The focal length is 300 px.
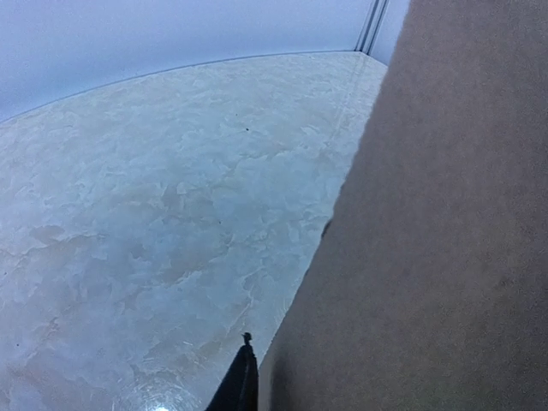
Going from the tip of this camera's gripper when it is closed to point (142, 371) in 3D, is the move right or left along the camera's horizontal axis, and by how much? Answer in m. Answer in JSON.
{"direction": "left", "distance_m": 0.070}

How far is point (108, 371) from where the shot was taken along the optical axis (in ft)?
0.41

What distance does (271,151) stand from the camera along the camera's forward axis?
10.83 inches

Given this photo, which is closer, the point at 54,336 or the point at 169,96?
the point at 54,336

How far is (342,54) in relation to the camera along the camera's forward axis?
559 mm

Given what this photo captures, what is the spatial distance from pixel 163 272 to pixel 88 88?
12.35 inches

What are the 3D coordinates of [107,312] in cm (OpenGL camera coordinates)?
(-9.5, -6.0, -14.7)

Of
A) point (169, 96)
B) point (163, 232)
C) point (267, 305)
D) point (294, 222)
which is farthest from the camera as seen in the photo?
point (169, 96)

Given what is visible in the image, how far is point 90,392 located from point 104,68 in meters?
0.38

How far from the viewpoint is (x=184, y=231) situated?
19.7 centimetres

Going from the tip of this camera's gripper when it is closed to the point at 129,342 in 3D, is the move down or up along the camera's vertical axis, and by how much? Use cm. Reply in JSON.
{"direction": "down", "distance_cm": 2.3}

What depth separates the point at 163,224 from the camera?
0.20 m

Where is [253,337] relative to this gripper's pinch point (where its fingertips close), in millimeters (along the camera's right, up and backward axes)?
(-13, -22, -62)

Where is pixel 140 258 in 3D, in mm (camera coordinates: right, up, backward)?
(-84, -33, -176)

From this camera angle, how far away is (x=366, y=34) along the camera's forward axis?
0.65 m

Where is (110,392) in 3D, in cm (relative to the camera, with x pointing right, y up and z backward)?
(-8.3, -9.5, -11.7)

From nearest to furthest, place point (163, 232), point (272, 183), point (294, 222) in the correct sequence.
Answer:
point (163, 232) < point (294, 222) < point (272, 183)

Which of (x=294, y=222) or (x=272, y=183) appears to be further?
(x=272, y=183)

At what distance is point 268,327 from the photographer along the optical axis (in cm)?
16.3

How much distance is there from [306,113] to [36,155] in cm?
29.1

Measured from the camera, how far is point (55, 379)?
0.11 meters

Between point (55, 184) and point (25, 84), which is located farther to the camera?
point (25, 84)

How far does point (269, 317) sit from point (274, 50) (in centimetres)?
49.7

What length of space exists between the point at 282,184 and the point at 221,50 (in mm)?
319

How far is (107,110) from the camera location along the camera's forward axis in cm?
27.7

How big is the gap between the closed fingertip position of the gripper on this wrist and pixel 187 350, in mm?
74

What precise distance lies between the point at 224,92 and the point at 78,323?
292 millimetres
